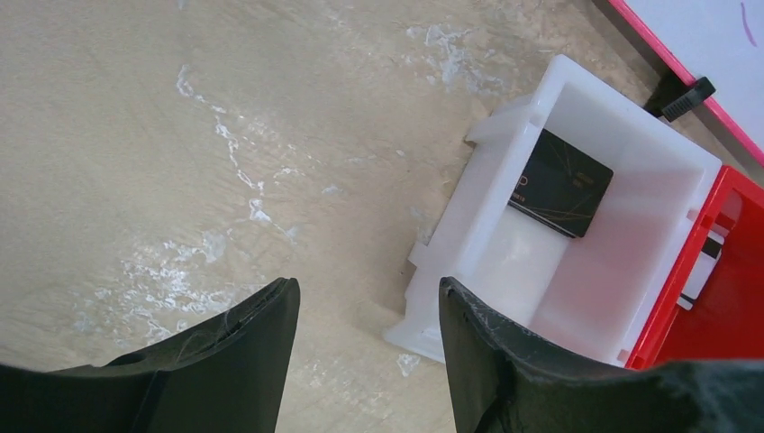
To get the white bin at 574,288 more centred, should the arm rotate the camera a bit right? Answer: yes
If the black card at 558,194 gets towed away from the middle of the image, which side goes last, right or left? Answer: left
